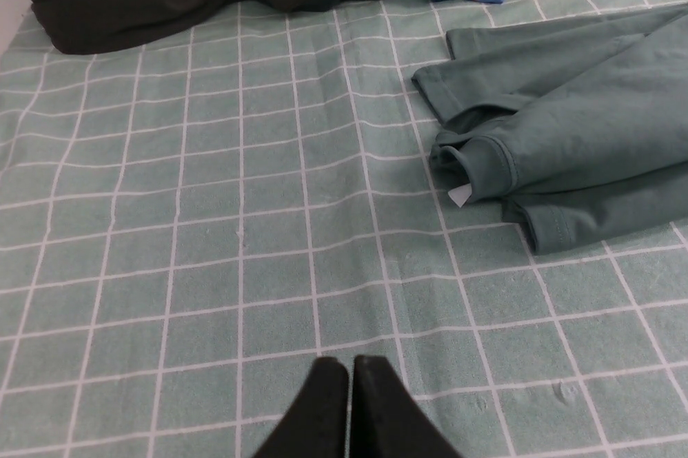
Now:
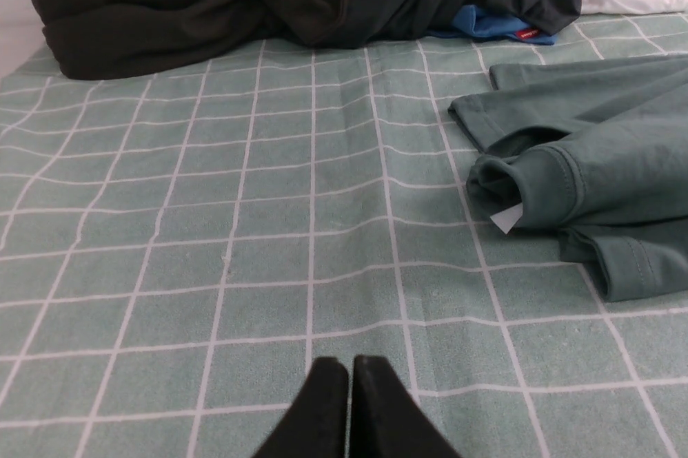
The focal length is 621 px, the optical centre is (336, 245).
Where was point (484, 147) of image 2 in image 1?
[443, 118]
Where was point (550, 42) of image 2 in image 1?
[499, 1]
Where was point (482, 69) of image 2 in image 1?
[440, 33]
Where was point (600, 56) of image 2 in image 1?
[542, 16]
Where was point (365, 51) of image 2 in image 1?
[334, 15]
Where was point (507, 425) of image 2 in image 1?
[462, 356]
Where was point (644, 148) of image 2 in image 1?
[563, 137]
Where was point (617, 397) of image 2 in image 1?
[539, 329]
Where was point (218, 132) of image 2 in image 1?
[212, 109]
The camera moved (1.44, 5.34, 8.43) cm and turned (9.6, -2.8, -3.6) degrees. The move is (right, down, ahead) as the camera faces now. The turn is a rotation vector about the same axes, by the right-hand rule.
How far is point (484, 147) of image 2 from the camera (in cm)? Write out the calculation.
In image 1: (443, 118)
Lens distortion: small
Without the rotation = (443, 118) rotated by (-9.6, 2.8, 3.6) degrees = (477, 231)
Disparity in y = 231 - 147 = 84 px
Pixels from centre = 231 - 245 = -14 px
Depth = (focal length * move down - pixels from centre * move ahead) / disparity = (621 * 5.34 - (-14) * 8.43) / 84 = (3316.14 - (-118.02)) / 84 = 3434.16 / 84 = 40.9 cm
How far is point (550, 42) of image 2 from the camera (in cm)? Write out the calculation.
In image 1: (499, 1)
Lens distortion: small
Without the rotation = (499, 1) rotated by (-9.6, 2.8, 3.6) degrees = (535, 123)
Disparity in y = 123 - 42 = 81 px
Pixels from centre = 123 - 245 = -122 px
Depth = (focal length * move down - pixels from centre * move ahead) / disparity = (621 * 5.34 - (-122) * 8.43) / 81 = (3316.14 - (-1028.46)) / 81 = 4344.6 / 81 = 53.6 cm
